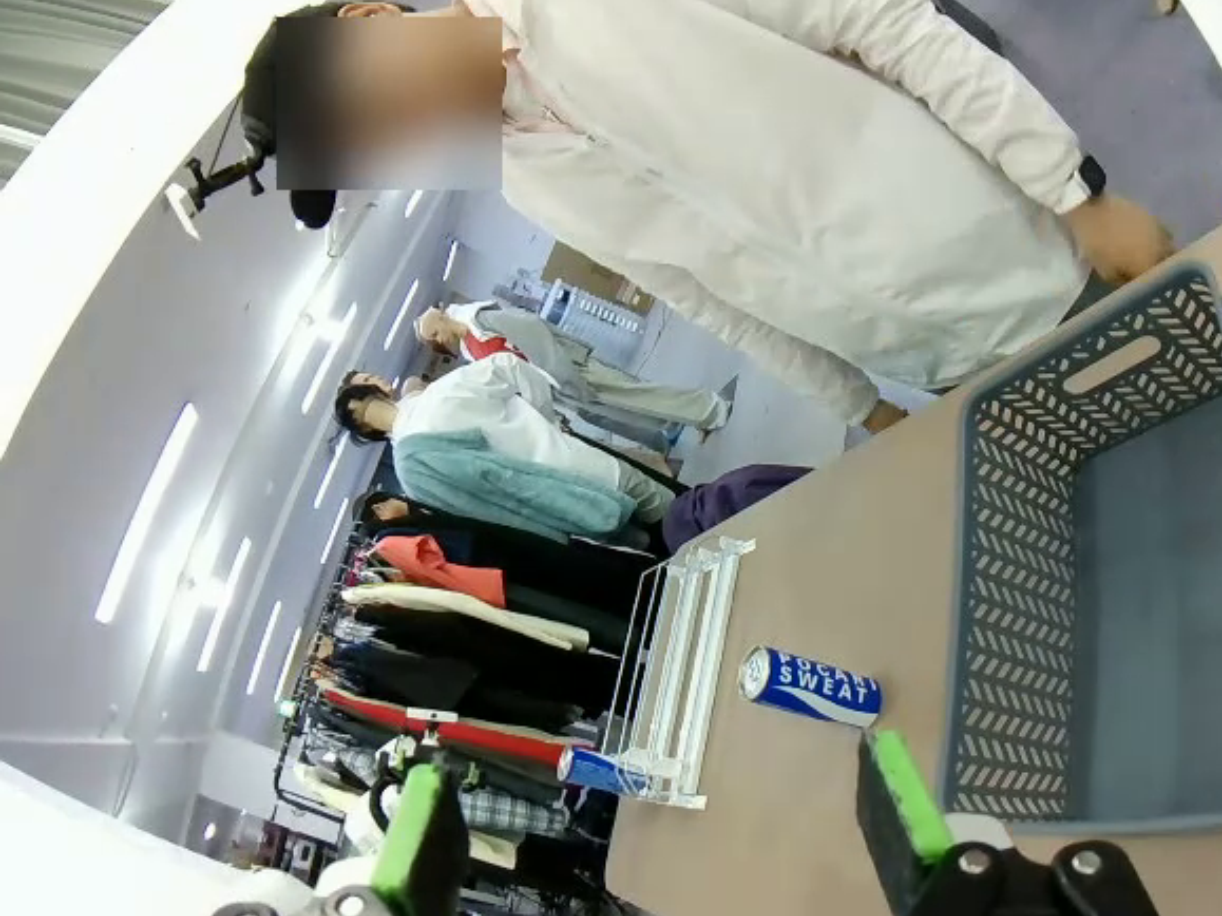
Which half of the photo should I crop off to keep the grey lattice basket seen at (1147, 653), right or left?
left
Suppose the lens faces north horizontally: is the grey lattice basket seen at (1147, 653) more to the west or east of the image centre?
east
